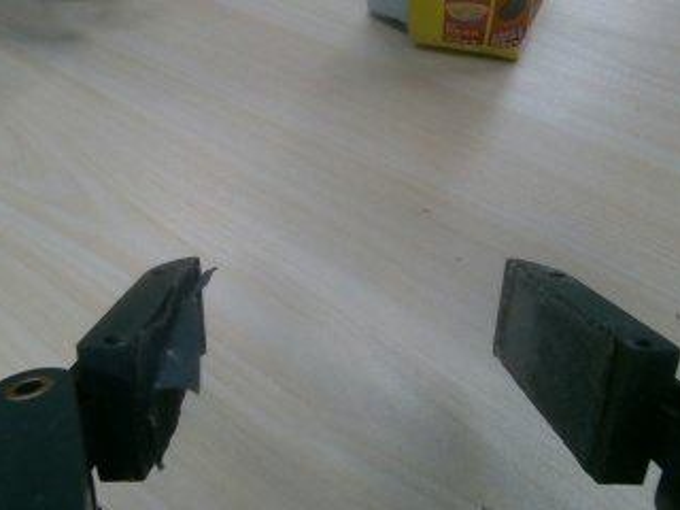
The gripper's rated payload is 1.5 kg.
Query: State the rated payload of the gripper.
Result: 1.5 kg
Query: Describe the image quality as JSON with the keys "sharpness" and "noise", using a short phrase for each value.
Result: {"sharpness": "somewhat soft", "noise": "slightly grainy"}
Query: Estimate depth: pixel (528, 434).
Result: It's roughly 12.9cm from the lens.
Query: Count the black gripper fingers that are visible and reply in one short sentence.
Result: There are two black gripper fingers.
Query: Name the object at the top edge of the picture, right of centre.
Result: Yellow and red printed package
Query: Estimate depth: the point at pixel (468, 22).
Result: It's 19.6cm away.
